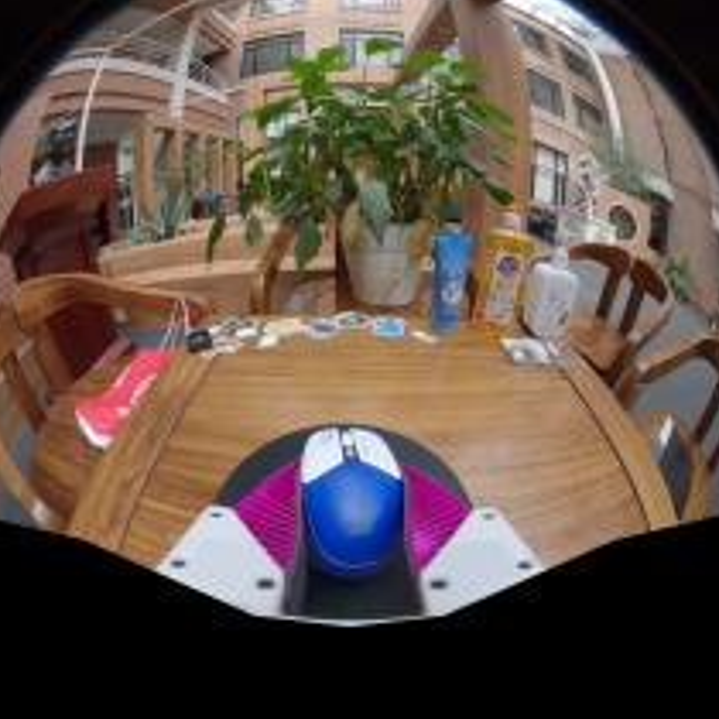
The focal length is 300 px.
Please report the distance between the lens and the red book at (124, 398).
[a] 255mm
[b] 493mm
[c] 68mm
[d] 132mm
[b] 493mm
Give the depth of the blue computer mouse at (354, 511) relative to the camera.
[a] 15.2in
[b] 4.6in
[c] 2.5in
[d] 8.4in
[b] 4.6in
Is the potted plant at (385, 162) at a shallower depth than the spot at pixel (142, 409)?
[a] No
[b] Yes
[a] No
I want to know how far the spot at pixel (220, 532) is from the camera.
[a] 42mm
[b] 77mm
[b] 77mm
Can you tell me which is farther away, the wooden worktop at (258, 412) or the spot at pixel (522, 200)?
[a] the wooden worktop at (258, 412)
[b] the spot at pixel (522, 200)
[b] the spot at pixel (522, 200)
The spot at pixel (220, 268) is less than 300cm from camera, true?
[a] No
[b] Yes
[b] Yes
